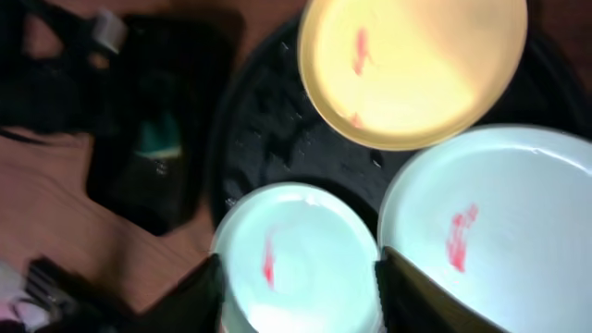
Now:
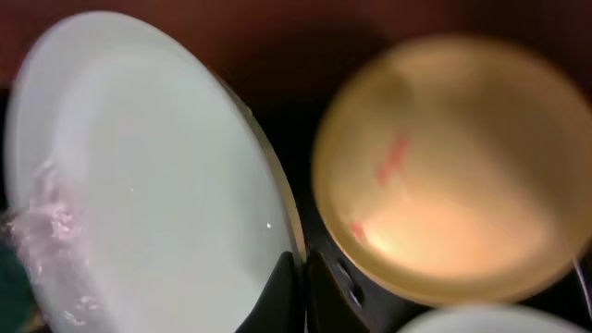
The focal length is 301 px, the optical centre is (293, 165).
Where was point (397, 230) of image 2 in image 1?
[419, 112]
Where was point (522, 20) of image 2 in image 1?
out of view
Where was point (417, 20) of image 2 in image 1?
out of view
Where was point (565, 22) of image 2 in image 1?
out of view
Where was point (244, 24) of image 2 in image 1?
out of view
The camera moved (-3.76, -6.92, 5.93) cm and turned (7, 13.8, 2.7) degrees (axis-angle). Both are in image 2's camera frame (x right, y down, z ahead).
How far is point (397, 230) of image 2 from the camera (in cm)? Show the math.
Same point in image 1: (419, 112)
Lens distortion: small
Corrected for the turn = (419, 112) rotated by (-7, -13.8, -2.7) degrees = (337, 148)
Shift in y = 148 − 230 = -82 px
Pixels from centre = 148 − 165 = -17 px
Depth = (focal length × move down − pixels from centre × move ahead) / shift = (301 × (-6.92) − (-17) × 5.93) / (-82) = (-2082.92 − (-100.81)) / (-82) = -1982.11 / (-82) = 24.2 cm
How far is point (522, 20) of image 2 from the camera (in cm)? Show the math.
Same point in image 1: out of view, so can't triangulate
Depth by eye ≈ 24.8 cm
